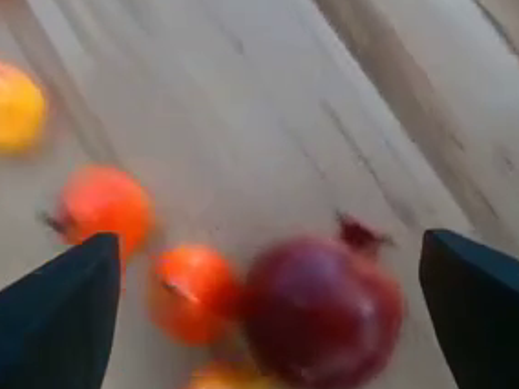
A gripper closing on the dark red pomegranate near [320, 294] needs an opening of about 4.5 cm.
